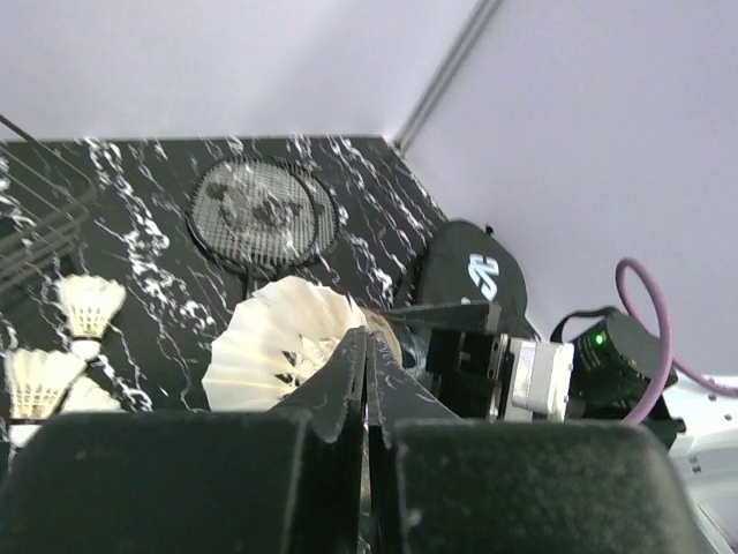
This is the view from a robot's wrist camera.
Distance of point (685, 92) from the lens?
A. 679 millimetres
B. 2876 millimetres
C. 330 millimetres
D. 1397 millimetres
A. 679 millimetres
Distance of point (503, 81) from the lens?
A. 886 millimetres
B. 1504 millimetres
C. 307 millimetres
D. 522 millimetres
A. 886 millimetres
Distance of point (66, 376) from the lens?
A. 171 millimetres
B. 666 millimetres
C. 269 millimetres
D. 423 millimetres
D. 423 millimetres
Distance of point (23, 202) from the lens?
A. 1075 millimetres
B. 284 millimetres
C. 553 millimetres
C. 553 millimetres
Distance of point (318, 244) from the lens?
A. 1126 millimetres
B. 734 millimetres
B. 734 millimetres
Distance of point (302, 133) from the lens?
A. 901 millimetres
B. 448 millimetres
A. 901 millimetres
